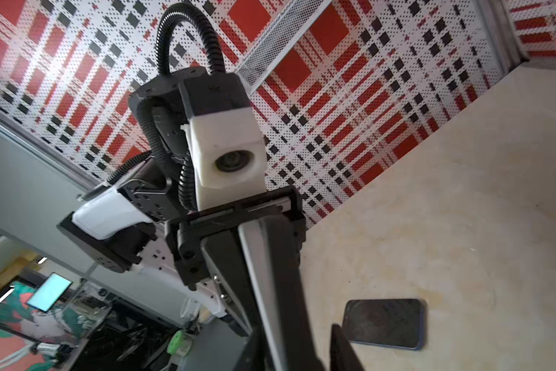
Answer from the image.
With respect to the fingers, the phone near x=380, y=322 is located on the right.
The approach depth from the fingertips to the phone near x=380, y=322 is about 22 centimetres.
